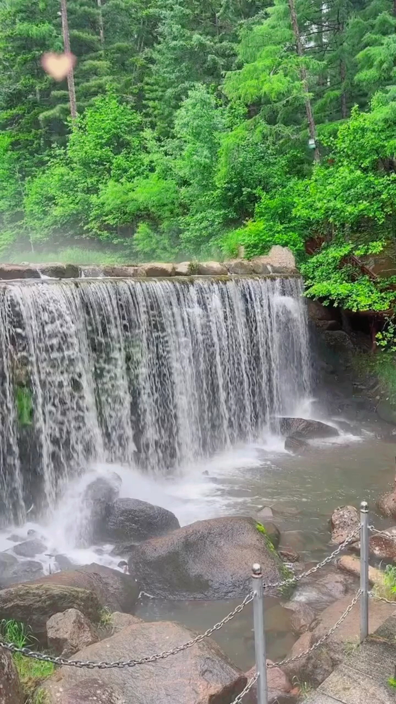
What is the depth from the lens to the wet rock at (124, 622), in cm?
499.6
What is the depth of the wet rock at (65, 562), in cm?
650.0
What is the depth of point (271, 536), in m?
6.797
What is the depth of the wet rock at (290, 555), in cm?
646.9
